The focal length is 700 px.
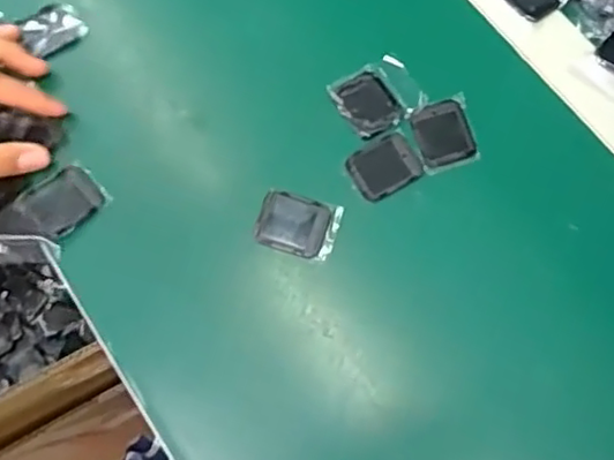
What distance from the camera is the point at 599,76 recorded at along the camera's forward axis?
1.372ft

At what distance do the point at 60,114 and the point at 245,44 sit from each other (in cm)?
57.6

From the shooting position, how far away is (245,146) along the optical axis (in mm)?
1040

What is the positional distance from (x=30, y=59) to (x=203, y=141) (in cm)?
62.0

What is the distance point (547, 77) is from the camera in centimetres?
42.9

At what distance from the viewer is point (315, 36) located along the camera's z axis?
3.177ft

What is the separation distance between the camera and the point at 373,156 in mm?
421

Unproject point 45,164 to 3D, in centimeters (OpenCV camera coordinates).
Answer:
(-15.2, -4.0, 42.9)

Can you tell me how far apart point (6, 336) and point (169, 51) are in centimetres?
46.4

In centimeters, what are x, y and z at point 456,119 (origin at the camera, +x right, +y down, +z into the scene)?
(9.2, -6.8, 42.0)

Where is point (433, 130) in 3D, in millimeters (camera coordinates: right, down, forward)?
(78, -61, 421)

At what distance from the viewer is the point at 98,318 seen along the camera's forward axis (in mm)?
1061

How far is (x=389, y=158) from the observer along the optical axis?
0.419m

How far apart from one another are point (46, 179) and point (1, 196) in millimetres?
26

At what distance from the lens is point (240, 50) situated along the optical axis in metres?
0.988

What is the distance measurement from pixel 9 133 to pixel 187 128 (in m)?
0.650

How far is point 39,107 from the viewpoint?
434mm
